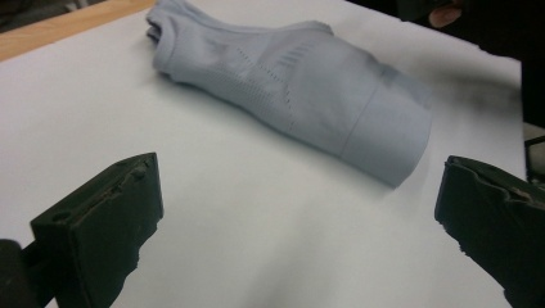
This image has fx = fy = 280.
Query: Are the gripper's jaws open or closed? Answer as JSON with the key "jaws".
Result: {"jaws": "open"}
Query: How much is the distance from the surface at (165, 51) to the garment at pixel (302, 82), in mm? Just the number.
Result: 142
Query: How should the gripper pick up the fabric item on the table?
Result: Pinch a fold gently and lift slowly.
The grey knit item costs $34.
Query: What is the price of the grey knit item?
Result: $34
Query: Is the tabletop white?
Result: Yes, it's white.
